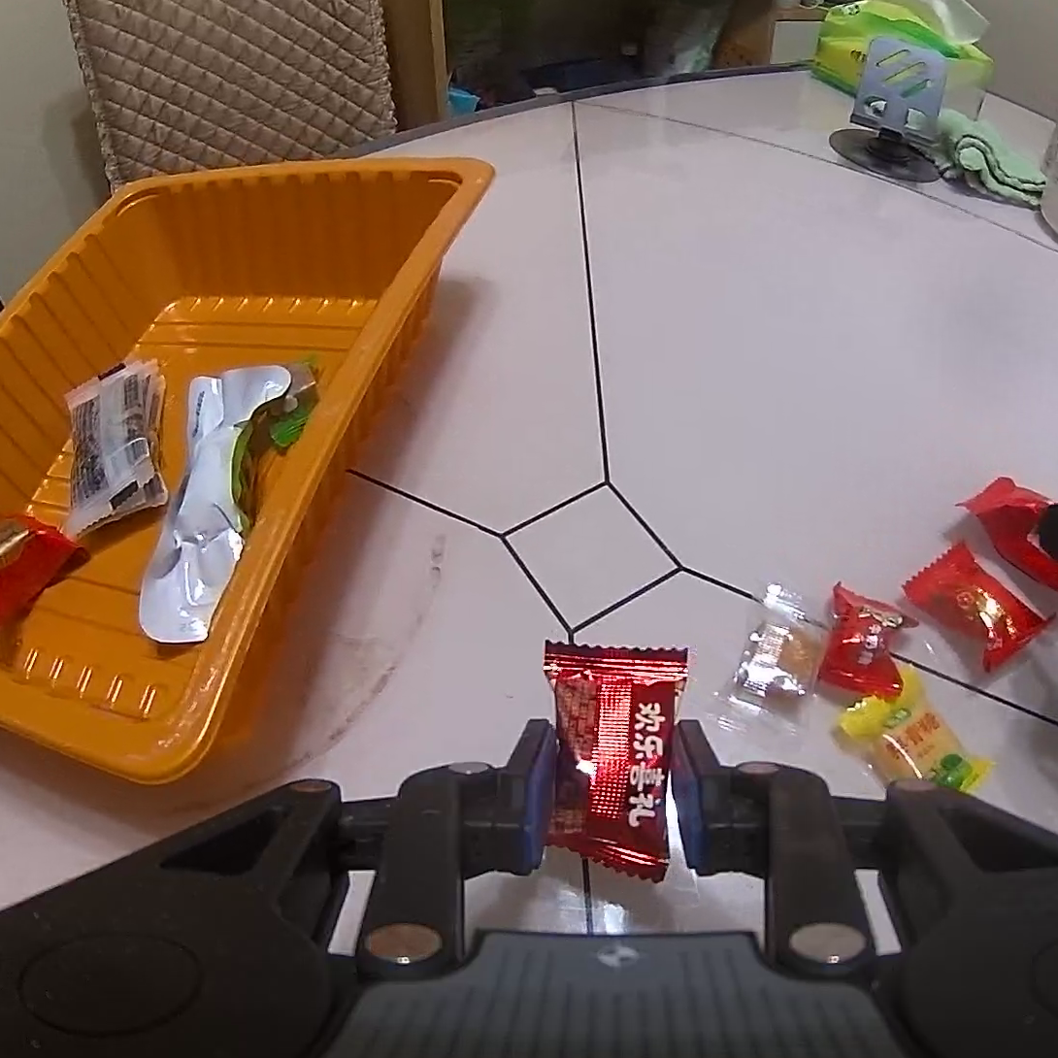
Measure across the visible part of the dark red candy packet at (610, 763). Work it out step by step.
Real size ~ 4.8 cm
Edge pixels: (606, 867), (616, 647)
Size in the image = sqrt((616 - 606)**2 + (867 - 647)**2) = 220 px
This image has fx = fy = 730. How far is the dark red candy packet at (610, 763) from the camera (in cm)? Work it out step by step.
Distance from the camera = focal length * real size / size in the image = 730 * 4.8 / 220 = 15.9 cm
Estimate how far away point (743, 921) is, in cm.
18.3
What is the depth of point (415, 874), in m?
0.073
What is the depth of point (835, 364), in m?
0.312
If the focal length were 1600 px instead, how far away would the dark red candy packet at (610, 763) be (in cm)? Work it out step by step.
Distance from the camera = focal length * real size / size in the image = 1600 * 4.8 / 220 = 34.9 cm
